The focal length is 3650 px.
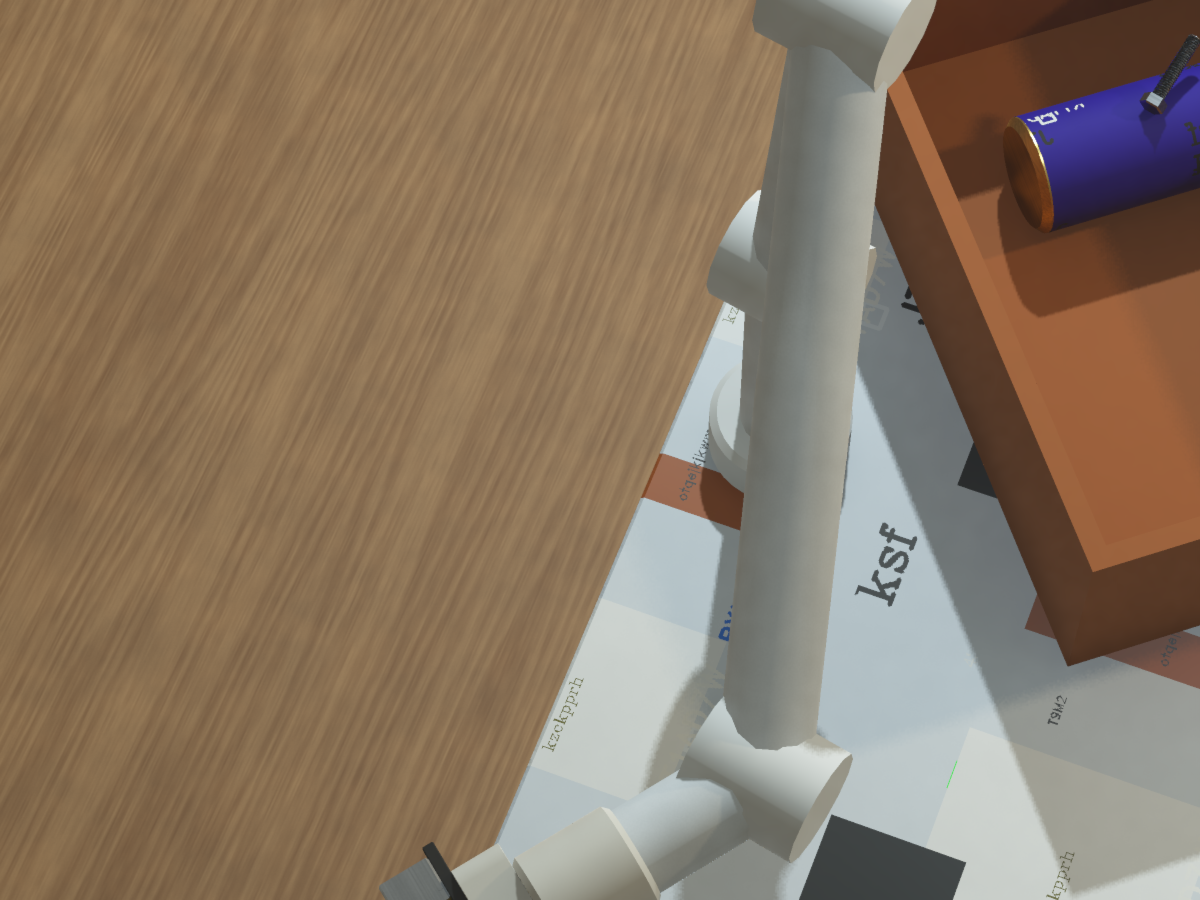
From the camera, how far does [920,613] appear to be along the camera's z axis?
192.5cm

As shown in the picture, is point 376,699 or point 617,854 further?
point 376,699

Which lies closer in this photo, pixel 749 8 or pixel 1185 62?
pixel 1185 62

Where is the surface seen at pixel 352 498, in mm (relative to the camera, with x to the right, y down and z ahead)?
(-188, 37, 2782)

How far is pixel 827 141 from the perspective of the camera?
162.9 cm

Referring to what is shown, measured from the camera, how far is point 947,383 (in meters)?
1.985

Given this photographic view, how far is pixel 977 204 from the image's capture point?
203.1 cm

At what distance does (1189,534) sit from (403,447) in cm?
108.5

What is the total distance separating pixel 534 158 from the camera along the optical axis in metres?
2.913

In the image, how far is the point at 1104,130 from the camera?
6.478 ft

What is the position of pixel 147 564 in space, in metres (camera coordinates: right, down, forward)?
(-0.342, 0.086, 2.759)

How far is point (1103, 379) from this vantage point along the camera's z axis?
198.2 cm

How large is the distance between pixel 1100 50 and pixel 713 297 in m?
0.812

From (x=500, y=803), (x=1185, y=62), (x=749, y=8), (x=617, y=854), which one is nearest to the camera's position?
(x=617, y=854)

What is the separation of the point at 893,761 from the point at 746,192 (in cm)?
107.4

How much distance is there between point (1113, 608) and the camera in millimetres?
1857

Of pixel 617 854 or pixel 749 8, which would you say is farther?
pixel 749 8

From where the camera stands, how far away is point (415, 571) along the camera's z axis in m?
2.754

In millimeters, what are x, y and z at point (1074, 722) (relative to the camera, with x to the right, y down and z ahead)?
(246, 141, 1897)

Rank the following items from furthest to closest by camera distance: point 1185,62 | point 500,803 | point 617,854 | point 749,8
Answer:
point 749,8
point 500,803
point 1185,62
point 617,854

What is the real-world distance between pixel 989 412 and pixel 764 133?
103.5 centimetres

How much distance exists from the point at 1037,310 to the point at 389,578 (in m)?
0.868

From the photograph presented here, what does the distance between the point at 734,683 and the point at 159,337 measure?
1244 mm
